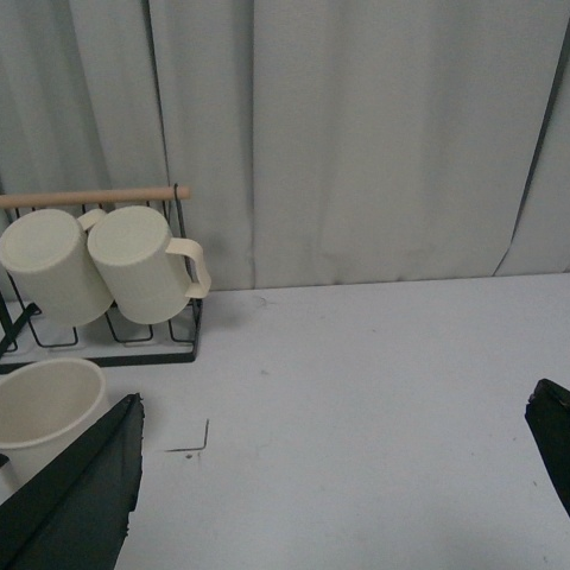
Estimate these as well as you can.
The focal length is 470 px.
what's the forward distance to the cup at pixel <137, 254> from the fingertips along the gripper's axis
(A) 536 millimeters
(B) 299 millimeters
(B) 299 millimeters
Measure the sideways offset of the cup at pixel <137, 254> from the jaws.
(A) 133 millimeters to the left
(B) 133 millimeters to the right
(A) 133 millimeters to the left
